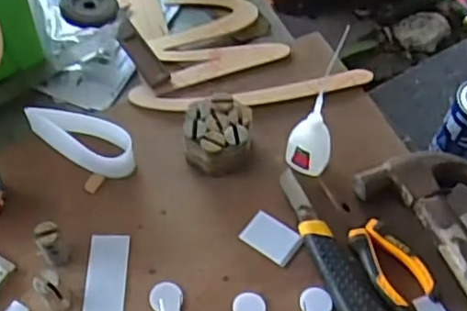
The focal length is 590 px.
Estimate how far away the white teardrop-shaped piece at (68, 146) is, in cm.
65.3
